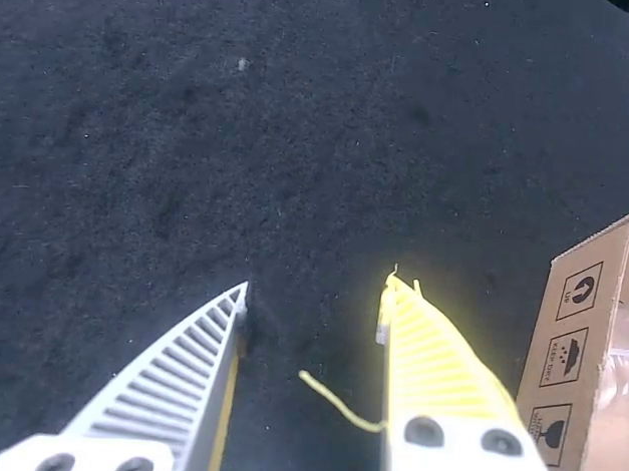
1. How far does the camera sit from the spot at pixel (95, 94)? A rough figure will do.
22 centimetres
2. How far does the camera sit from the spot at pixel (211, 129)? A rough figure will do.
22 centimetres
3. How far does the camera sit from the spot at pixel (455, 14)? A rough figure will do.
28 centimetres
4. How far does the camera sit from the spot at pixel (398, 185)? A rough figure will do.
23 centimetres
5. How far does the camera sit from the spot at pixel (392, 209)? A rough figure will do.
23 centimetres
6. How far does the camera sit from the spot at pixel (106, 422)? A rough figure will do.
8 centimetres
